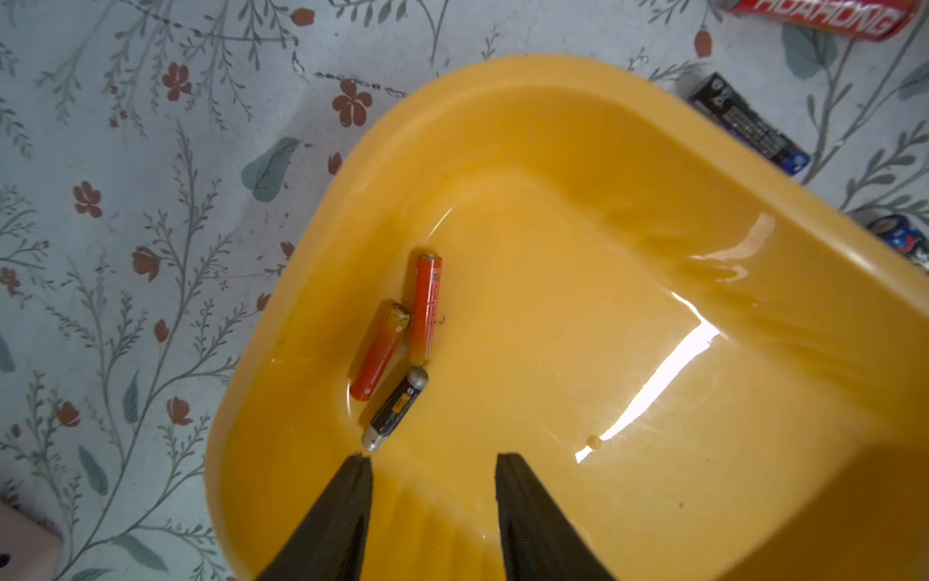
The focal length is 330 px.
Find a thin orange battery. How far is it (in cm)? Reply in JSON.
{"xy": [388, 335], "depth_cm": 13.8}
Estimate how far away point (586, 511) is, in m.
0.140
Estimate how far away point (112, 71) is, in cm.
14.5
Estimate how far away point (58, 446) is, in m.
0.188
